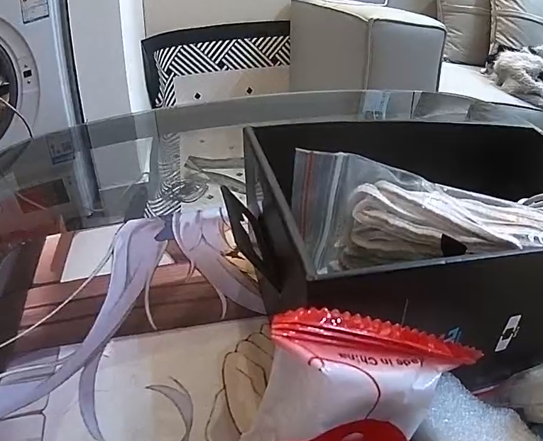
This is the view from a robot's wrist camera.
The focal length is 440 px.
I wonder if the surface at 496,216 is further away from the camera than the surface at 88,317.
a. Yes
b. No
b
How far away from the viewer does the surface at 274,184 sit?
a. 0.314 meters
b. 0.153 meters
b
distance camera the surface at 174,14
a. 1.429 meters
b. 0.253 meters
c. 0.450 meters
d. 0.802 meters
a
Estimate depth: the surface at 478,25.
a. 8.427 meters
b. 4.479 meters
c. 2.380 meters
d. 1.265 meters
d
